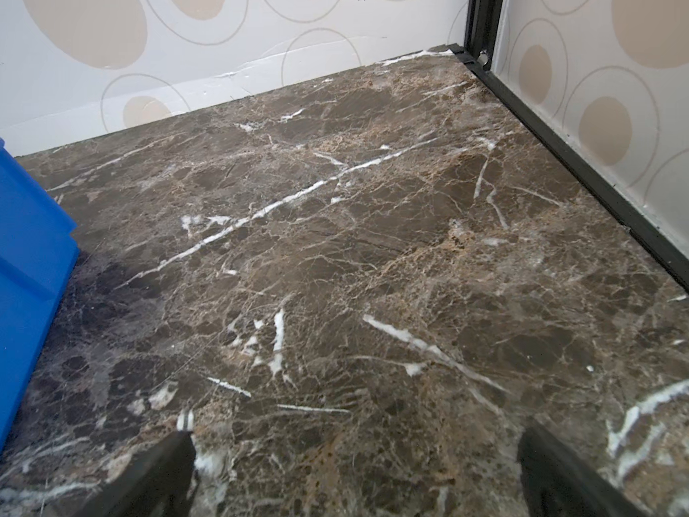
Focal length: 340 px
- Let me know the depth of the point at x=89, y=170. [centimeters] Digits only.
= 35.0
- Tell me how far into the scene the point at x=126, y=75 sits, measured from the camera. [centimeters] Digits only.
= 39.6
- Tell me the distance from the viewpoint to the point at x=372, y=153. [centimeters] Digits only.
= 29.5
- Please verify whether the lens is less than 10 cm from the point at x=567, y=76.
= no
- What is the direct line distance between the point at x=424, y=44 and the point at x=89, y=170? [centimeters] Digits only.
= 41.0
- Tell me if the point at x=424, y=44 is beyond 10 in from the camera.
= yes
